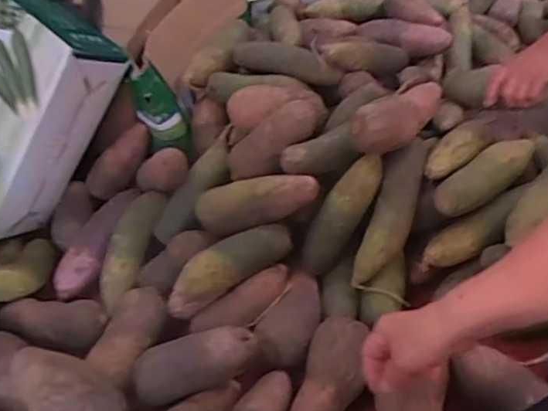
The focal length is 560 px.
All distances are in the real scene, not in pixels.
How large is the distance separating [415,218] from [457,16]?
2.049 ft

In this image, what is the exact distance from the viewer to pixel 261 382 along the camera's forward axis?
2.304 feet

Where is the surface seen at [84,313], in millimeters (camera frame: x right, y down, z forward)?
(-266, 152, 778)

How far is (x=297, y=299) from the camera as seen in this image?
77.1 centimetres

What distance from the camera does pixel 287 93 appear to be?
0.860 m

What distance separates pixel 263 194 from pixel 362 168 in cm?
14.2

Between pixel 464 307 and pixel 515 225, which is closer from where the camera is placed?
pixel 464 307

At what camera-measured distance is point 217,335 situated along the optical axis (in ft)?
2.168

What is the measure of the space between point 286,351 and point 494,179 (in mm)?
369

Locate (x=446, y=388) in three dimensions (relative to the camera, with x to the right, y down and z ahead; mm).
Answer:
(202, 215, 653)

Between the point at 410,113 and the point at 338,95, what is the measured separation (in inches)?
8.89

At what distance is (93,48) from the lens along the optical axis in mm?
777

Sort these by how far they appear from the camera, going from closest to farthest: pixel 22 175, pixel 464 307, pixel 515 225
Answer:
pixel 464 307 → pixel 515 225 → pixel 22 175

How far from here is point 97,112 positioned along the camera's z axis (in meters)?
0.863

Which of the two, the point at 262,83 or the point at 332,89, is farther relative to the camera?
the point at 332,89

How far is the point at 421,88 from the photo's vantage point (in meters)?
0.785

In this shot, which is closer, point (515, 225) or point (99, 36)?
point (515, 225)

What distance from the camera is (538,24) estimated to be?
4.388 ft

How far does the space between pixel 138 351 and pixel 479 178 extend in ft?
1.685

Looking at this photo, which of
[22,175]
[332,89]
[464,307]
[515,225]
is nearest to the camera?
[464,307]

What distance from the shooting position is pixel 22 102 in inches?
30.55

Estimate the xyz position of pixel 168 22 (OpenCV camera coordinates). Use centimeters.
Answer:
(-18.8, -32.6, 98.9)

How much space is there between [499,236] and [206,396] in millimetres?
444
